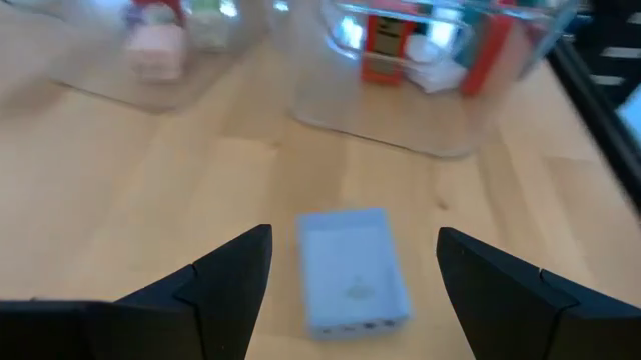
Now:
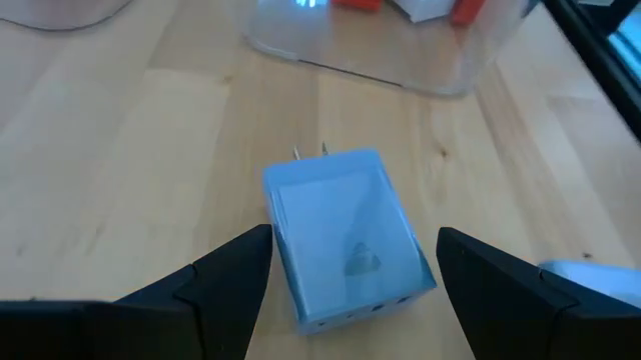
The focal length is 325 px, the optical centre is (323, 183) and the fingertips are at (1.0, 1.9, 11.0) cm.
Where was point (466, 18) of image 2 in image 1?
[473, 88]
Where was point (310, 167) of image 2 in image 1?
[333, 218]
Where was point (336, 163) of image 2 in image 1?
[352, 215]
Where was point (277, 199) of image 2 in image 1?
[305, 240]
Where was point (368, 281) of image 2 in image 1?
[362, 304]
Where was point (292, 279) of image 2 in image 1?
[308, 298]
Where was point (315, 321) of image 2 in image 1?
[319, 328]
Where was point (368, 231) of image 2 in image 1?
[367, 268]
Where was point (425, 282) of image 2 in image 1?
[404, 309]
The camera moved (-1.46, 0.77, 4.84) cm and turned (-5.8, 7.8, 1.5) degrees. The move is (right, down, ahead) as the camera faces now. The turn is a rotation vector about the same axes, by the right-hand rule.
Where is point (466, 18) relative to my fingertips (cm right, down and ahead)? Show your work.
Match in image 1: (473, 88)
Lens distortion: small
Without the rotation = (473, 88) rotated by (5.8, -7.8, -1.5) degrees = (424, 54)
Disparity in x = 424 - 466 = -42 px
Pixels from centre = 424 - 323 = 101 px
Depth = (focal length * move right - pixels from centre * move ahead) / disparity = (325 * (-1.46) - 101 * 4.84) / (-42) = (-474.5 - 488.84) / (-42) = -963.34 / (-42) = 22.9 cm
Right of the camera ≈ 10.2 cm
Down from the camera ≈ -11.8 cm
Offset = (right, down, depth) - fingertips = (10.2, -11.8, 22.9) - (1.0, 1.9, 11.0) = (9.2, -13.7, 11.9) cm
Between the fingers? no
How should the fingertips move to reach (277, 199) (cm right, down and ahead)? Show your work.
Match in image 1: (305, 240)
Lens distortion: small, but the point shifts too little to triangulate reliably
Depth ≈ 11.0 cm
Right of the camera = (x - centre x) * depth / focal length = (277 - 323) * 11.0 / 325 = -1.6 cm
Down from the camera = (y - centre y) * depth / focal length = (199 - 183) * 11.0 / 325 = 0.5 cm
Offset = (right, down, depth) - fingertips = (-1.6, 0.5, 11.0) - (1.0, 1.9, 11.0) = (-2.6, -1.4, 0.0) cm
Between the fingers? maybe
